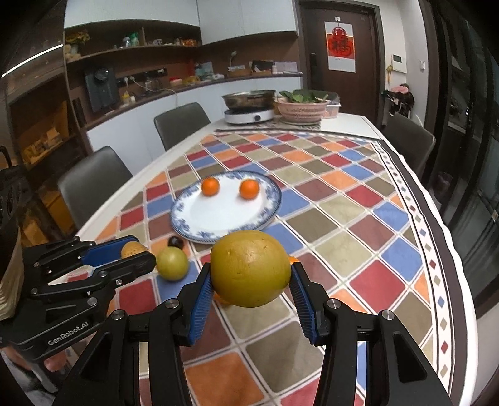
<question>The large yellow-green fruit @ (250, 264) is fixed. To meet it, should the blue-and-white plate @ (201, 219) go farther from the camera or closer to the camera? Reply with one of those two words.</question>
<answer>closer</answer>
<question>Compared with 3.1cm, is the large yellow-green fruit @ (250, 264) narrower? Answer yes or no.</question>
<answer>no</answer>
